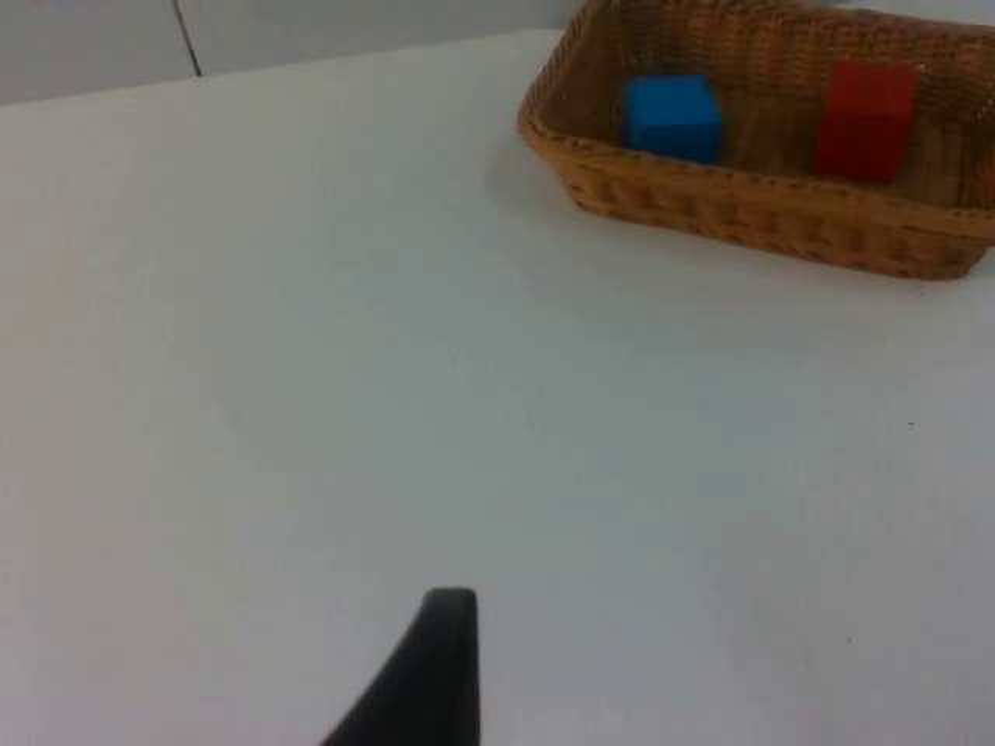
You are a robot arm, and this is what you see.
**Suppose two copies of the red cube at 865,132 slid sideways at the same speed in opposite directions. Which way, left or right, is the one that exits the photo first going?**
right

**Which side of the blue cube at 672,109, left or right from the camera's view, can a gripper come in from sideways with no risk of bumping the red cube at 865,132?**
left

**Should someone behind the camera, looking the same way, grab the blue cube at 672,109 with their right or left hand if they want to reach across their body?**
left

